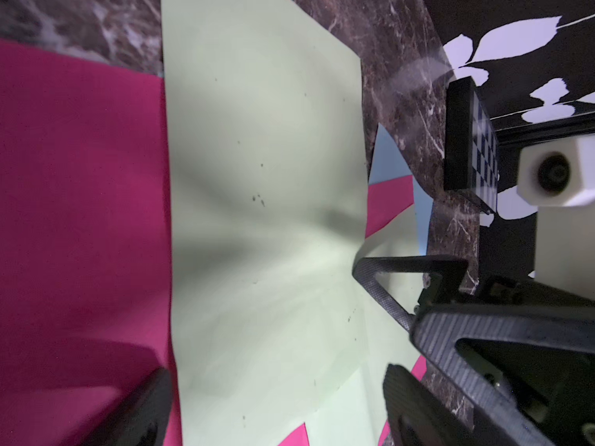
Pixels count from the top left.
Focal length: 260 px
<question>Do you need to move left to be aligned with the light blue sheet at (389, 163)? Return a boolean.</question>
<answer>False</answer>
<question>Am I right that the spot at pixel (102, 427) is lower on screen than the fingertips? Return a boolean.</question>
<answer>True</answer>
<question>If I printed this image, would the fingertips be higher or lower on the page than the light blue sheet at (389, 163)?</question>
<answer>Lower</answer>
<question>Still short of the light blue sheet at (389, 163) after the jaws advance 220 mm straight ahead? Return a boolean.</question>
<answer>False</answer>
